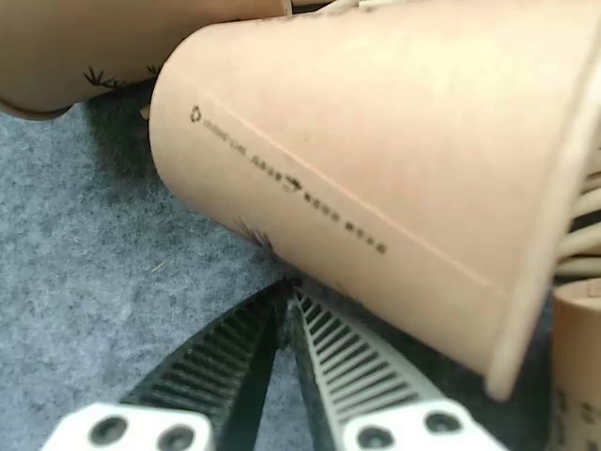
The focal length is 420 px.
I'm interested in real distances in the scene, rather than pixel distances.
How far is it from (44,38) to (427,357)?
13.7 cm

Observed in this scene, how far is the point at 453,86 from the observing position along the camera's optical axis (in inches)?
2.45

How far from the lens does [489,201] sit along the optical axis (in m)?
0.06

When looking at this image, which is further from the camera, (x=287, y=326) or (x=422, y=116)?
(x=287, y=326)

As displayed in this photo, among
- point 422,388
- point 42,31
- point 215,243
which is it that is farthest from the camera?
point 215,243

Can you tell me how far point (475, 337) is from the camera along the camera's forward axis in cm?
6.6

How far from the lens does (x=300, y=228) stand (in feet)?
0.28

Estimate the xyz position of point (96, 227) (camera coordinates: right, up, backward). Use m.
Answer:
(-0.076, -0.001, -0.159)

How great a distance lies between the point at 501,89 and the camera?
0.198 ft

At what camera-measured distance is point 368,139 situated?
0.07 m

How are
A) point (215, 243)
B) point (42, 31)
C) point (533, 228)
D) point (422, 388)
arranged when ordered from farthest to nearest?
point (215, 243) → point (42, 31) → point (422, 388) → point (533, 228)

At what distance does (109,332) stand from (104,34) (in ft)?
0.33

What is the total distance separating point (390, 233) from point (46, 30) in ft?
0.33

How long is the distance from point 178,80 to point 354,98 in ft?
0.15

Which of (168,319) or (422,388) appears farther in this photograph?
(168,319)

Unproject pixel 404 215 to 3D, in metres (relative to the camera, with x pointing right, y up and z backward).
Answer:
(0.017, 0.002, -0.070)

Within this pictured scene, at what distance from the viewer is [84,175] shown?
0.16 metres

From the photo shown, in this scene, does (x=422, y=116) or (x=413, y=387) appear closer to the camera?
(x=422, y=116)

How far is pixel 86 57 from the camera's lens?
0.382 ft

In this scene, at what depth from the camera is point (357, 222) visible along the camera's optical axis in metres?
0.08

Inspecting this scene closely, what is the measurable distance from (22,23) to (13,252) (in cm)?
9.6

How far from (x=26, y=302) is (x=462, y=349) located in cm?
16.1

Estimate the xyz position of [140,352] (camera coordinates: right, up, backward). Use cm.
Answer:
(-5.6, -4.5, -15.0)
